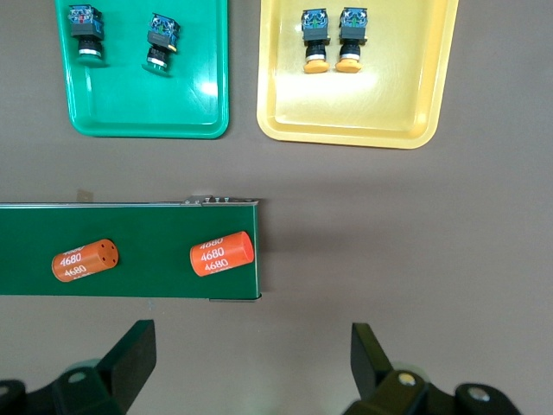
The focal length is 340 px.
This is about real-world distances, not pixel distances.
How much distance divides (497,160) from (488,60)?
0.149 meters

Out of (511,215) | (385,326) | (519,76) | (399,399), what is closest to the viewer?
(399,399)

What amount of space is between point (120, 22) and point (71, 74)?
110 mm

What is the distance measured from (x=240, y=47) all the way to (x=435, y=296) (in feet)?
1.706

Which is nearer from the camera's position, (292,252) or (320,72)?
(320,72)

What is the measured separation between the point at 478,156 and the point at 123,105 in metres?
0.565

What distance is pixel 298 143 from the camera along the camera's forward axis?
53.0cm

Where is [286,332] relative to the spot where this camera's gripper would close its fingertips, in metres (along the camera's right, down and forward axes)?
(0.025, 0.166, 0.445)

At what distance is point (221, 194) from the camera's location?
1.829 ft

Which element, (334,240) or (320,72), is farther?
(334,240)

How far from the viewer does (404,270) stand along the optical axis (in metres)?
0.567

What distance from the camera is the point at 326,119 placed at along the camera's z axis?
521 millimetres

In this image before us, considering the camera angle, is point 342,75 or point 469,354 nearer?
point 342,75

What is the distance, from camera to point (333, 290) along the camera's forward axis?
1.915 ft

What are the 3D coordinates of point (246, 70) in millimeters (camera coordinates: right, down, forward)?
(-49, -212, 510)

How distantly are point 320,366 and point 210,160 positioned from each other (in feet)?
1.395

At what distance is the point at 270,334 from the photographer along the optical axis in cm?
61.2

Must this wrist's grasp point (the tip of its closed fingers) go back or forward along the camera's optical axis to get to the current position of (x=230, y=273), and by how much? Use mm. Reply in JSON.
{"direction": "forward", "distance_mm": 355}

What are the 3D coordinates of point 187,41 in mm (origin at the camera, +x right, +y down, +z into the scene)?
(-140, -254, 505)

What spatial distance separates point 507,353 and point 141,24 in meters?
0.824

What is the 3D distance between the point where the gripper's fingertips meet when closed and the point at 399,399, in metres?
0.083

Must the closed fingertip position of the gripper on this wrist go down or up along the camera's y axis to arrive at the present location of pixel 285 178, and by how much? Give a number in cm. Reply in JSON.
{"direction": "up", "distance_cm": 10.9}

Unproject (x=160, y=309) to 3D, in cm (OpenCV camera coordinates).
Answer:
(-21.9, 18.7, 61.6)

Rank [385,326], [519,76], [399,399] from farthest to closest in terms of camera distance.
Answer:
1. [385,326]
2. [519,76]
3. [399,399]

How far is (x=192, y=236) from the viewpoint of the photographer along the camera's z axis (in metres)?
0.507

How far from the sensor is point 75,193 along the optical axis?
0.574 metres

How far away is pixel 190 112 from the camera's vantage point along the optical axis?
52.8 cm
